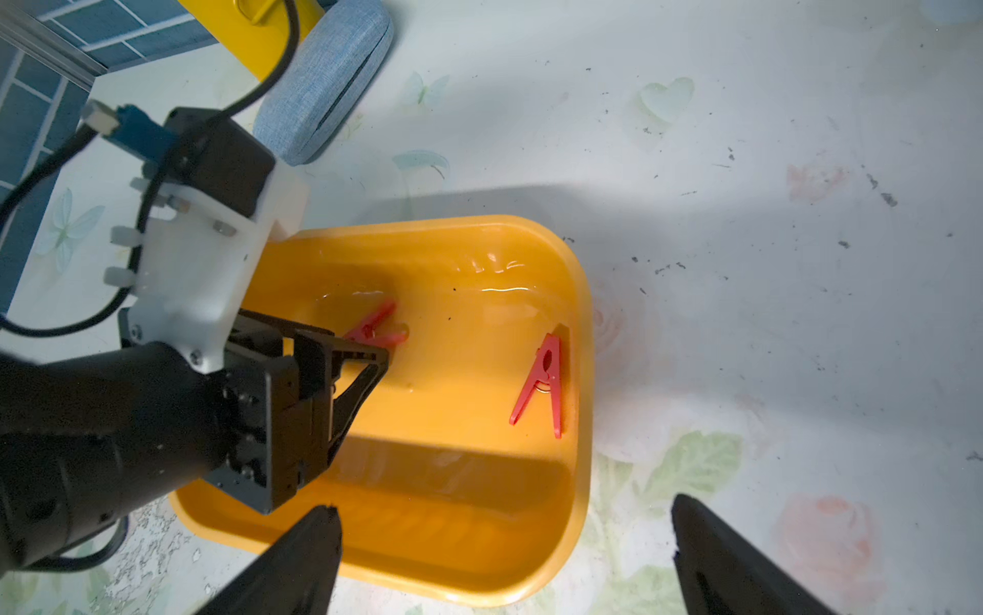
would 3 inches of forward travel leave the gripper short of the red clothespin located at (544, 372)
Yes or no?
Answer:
Yes.
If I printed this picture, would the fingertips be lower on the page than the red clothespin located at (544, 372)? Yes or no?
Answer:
Yes.
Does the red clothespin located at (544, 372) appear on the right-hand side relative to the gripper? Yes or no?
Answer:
Yes.
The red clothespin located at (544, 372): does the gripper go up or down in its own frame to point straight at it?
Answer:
Down.
